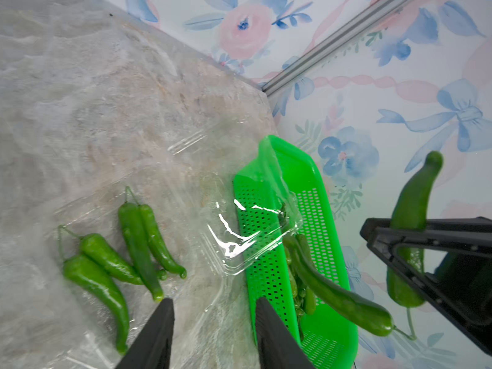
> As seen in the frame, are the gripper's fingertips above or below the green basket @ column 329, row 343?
above
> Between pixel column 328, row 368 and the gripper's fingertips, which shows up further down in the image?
pixel column 328, row 368
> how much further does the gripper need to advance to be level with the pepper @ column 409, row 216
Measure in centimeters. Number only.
6.0
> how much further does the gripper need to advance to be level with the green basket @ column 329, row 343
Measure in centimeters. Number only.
16.4
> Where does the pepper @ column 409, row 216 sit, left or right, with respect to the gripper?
right
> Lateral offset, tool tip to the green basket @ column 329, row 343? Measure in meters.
right: 0.219
